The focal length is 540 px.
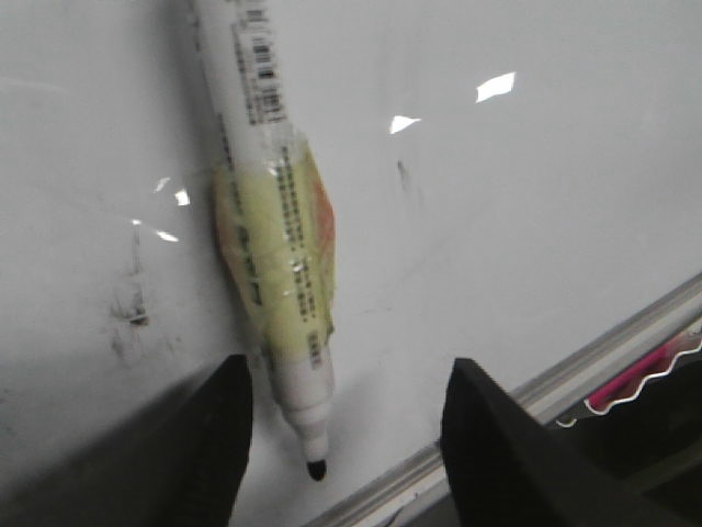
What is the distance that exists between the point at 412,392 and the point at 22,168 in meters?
0.128

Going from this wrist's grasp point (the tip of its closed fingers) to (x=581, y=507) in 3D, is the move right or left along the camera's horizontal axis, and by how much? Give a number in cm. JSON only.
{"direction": "right", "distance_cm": 2.8}

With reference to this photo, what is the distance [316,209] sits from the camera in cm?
13.1

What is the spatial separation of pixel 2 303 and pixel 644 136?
22.2 centimetres

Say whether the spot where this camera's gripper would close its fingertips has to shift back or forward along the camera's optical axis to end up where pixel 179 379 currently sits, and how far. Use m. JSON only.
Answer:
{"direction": "forward", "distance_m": 0.022}

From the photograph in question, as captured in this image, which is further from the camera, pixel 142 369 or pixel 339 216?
pixel 339 216

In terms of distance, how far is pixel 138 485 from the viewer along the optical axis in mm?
67

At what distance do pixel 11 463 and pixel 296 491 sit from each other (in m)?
0.076

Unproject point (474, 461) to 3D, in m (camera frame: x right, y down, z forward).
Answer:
(0.022, 0.039, 0.097)

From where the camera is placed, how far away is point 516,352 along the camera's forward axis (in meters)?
0.201

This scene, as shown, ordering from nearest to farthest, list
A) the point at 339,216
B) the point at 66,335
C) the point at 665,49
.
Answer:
the point at 66,335 → the point at 339,216 → the point at 665,49

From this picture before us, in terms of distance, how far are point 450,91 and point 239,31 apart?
0.079m

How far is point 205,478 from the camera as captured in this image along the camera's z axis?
0.264 ft

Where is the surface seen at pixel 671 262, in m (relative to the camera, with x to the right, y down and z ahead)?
(0.143, 0.010, 0.244)

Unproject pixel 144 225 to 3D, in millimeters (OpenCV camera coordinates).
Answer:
(-49, -4, 127)

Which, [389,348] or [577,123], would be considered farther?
[577,123]

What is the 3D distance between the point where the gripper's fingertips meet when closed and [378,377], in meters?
0.056

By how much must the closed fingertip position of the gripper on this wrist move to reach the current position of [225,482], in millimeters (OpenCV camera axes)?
(-21, 8, -23)

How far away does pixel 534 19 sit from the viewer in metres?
0.176

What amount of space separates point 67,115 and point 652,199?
216mm

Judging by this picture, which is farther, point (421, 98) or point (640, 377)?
point (640, 377)

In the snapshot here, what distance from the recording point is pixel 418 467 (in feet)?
0.604

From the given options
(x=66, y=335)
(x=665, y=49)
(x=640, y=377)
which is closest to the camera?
(x=66, y=335)

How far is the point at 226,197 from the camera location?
11.7 cm

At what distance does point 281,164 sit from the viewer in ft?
0.376

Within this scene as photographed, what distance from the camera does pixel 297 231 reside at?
0.120 meters

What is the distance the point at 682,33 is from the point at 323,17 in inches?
6.33
